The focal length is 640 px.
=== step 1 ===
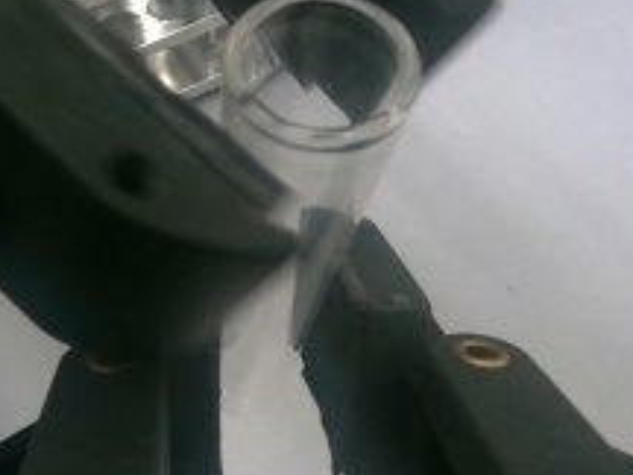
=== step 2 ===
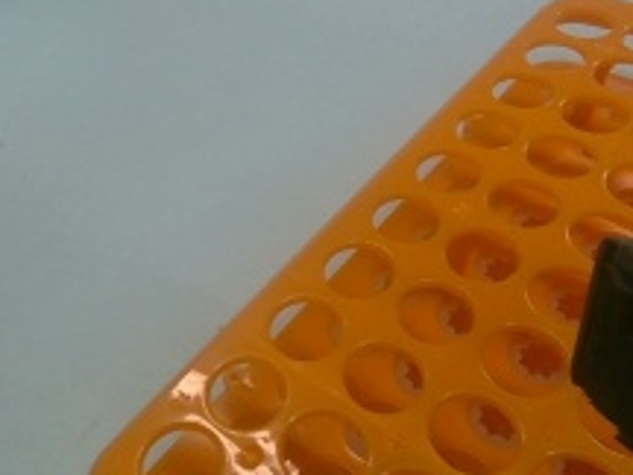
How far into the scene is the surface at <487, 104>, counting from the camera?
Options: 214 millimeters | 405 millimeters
214 millimeters
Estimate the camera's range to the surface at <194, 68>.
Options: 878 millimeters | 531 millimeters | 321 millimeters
321 millimeters
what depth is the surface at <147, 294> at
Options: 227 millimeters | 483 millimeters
227 millimeters
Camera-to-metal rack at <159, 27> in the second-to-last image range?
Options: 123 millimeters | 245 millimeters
245 millimeters
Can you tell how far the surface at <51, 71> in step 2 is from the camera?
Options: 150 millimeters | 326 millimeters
326 millimeters
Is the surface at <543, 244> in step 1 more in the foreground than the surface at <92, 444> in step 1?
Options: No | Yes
No
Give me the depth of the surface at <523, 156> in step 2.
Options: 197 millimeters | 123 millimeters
197 millimeters
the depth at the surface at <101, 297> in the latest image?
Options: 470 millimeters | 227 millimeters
227 millimeters
